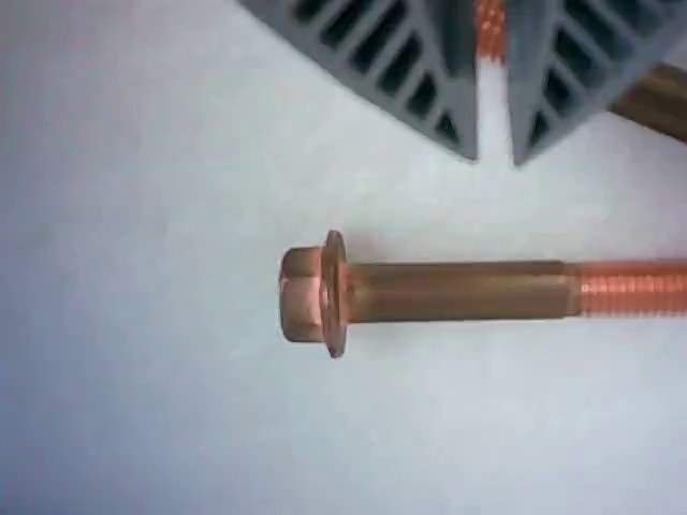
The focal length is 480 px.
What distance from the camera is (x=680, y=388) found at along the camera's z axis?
178 mm

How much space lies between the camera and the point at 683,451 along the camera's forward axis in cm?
17.0

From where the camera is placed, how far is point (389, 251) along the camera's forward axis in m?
0.193

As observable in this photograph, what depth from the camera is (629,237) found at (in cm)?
19.2

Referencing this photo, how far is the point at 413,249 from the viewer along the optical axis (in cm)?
19.2

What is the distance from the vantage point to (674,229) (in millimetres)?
193

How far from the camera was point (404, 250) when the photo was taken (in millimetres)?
192

